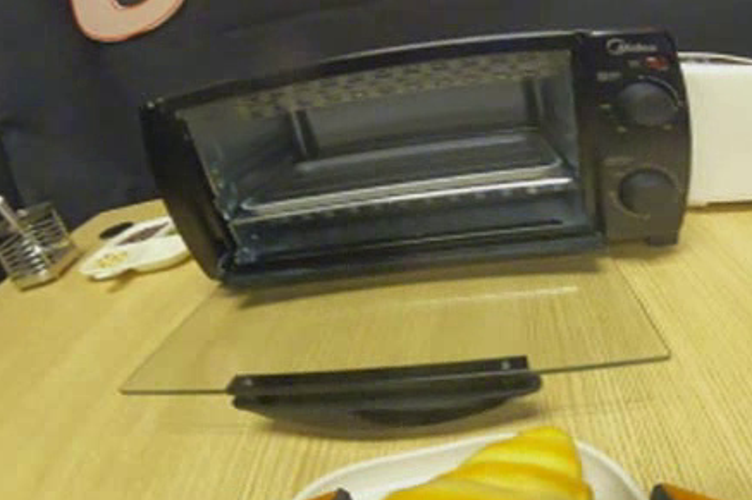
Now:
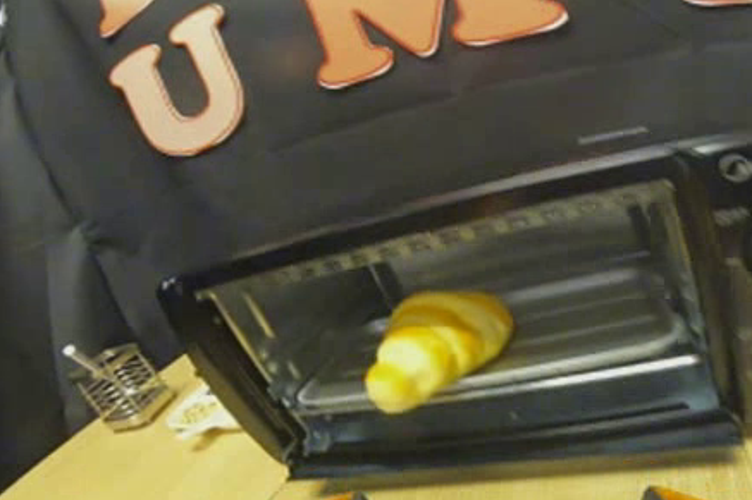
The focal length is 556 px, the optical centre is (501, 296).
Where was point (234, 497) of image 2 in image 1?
[154, 324]
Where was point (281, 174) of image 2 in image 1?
[213, 59]
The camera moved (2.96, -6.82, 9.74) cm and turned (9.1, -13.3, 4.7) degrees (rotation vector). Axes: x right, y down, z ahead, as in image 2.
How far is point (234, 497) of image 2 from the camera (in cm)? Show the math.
Same point in image 1: (154, 324)
Lens distortion: too large to triangulate
Depth ≈ 39.7 cm
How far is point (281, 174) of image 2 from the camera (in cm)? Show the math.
Same point in image 1: (213, 59)
Lens distortion: too large to triangulate
Depth ≈ 81.1 cm
